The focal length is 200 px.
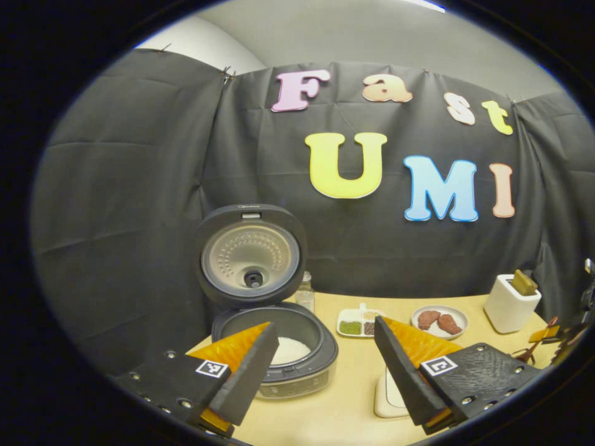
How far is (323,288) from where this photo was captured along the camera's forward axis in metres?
0.837

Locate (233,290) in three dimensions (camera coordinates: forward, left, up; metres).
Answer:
(0.408, 0.149, -0.171)

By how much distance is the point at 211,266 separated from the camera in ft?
1.228

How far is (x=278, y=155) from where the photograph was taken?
83.0cm

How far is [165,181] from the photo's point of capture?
71.3 centimetres

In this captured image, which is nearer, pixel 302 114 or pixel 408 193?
pixel 408 193

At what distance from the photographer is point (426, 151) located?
2.166 feet

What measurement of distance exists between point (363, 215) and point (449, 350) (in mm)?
745

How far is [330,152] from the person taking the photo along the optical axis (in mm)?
779

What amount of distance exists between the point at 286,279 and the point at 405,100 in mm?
990

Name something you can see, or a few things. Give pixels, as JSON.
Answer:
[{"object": "rice cooker", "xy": [299, 386]}]

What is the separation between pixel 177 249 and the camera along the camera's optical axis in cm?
76.5

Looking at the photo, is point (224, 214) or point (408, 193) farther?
point (408, 193)

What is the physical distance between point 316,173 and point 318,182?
0.043 meters

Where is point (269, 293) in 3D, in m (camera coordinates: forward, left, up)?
(0.438, 0.070, -0.189)

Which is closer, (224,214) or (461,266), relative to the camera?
(224,214)

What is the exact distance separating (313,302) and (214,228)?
425 mm

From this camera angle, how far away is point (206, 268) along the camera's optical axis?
367 mm
